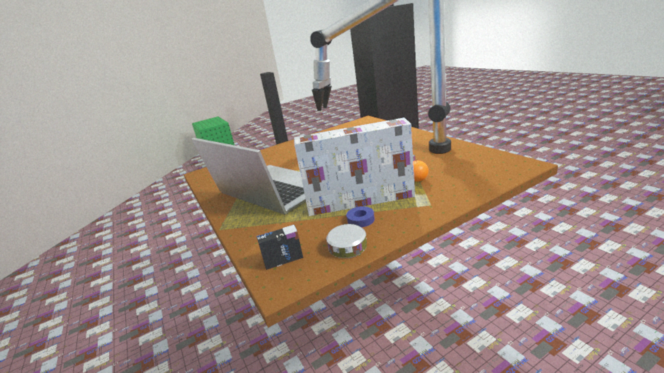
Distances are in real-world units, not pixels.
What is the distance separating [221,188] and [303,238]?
1.362 ft

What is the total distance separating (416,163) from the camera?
98.7 cm

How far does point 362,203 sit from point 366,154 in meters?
0.137

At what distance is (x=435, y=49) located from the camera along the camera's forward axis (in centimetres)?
103.7

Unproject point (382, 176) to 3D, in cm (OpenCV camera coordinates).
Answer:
(12.8, -2.5, 90.1)

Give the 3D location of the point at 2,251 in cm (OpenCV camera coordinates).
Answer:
(-197.3, 39.3, 213.7)

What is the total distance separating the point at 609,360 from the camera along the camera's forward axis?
1144mm

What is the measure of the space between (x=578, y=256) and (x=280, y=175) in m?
1.371

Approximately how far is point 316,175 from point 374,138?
0.168 metres

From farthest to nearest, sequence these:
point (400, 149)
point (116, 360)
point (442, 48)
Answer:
point (116, 360), point (442, 48), point (400, 149)

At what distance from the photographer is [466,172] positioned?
1020 millimetres

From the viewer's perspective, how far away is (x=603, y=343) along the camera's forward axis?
1199mm

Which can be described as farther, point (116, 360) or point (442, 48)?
point (116, 360)

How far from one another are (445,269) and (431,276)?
0.261 ft

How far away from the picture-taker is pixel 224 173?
40.90 inches

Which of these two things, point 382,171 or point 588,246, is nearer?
point 382,171

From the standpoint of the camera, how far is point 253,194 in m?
0.996

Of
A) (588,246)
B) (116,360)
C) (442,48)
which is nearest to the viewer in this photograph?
(442,48)

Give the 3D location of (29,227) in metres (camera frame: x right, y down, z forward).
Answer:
(-1.928, 0.262, 2.273)

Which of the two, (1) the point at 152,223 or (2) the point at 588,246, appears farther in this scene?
(1) the point at 152,223

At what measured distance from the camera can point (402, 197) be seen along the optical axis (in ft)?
3.058

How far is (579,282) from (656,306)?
234 millimetres

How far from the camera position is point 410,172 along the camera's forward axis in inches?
35.56
